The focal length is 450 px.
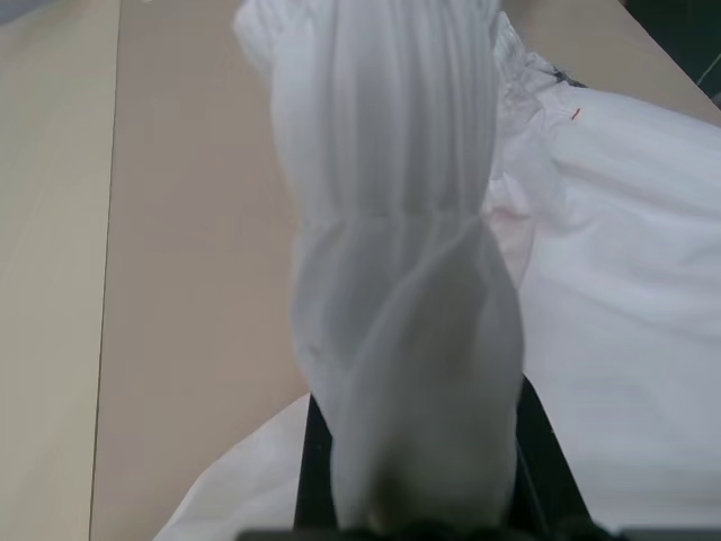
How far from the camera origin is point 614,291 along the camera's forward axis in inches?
7.67

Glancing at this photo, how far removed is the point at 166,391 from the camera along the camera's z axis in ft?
0.782

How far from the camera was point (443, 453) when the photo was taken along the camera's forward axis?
0.227 ft

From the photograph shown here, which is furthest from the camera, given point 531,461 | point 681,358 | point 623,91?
point 623,91

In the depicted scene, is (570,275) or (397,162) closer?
(397,162)

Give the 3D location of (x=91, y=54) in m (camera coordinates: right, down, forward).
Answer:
(-0.263, -0.218, 0.443)

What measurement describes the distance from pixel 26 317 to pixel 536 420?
1.146 feet

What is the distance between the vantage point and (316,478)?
0.064 metres

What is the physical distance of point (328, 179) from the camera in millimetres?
88

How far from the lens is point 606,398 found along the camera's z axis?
0.591 ft

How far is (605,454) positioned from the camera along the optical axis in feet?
0.564

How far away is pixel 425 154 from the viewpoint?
3.36 inches

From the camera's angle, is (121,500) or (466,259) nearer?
(466,259)

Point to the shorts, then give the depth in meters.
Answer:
(394, 283), 0.076 meters

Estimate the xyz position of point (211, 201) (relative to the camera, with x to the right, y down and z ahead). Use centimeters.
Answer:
(-9.5, -4.7, 29.3)

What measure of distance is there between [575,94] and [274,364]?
20.6 centimetres

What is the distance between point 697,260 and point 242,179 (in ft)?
0.816

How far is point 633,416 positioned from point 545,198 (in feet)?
0.331
